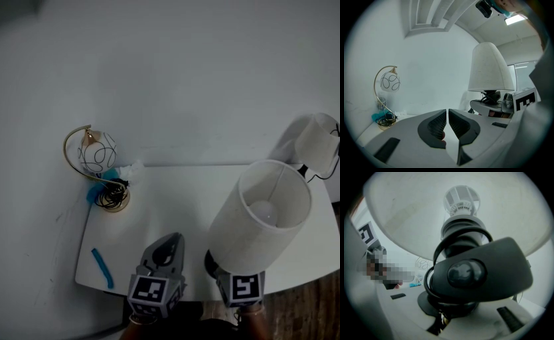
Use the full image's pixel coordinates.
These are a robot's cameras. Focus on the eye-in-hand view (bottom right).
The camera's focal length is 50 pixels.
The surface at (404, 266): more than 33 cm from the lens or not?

Yes.

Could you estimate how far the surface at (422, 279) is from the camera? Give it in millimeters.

It's roughly 598 mm from the lens.

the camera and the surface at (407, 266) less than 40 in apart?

Yes.

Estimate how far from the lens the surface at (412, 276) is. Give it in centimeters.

I'd say 48.8 cm.

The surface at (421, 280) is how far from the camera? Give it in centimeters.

I'd estimate 58.1 cm.

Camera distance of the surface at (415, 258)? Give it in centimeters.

54.2 cm or so.

